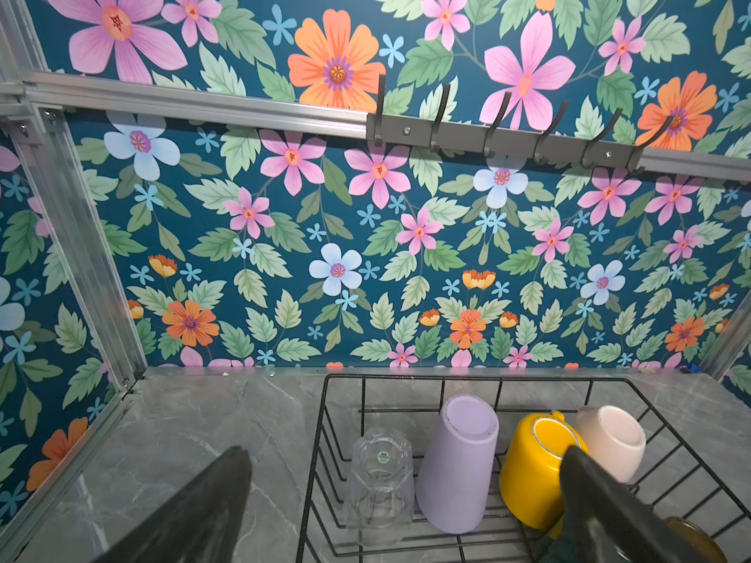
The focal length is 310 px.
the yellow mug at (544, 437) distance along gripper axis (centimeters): 18.3
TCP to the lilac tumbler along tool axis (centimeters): 14.8
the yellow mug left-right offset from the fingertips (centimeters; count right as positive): 16.0
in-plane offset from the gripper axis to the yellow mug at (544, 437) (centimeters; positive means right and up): 16.0, -21.6
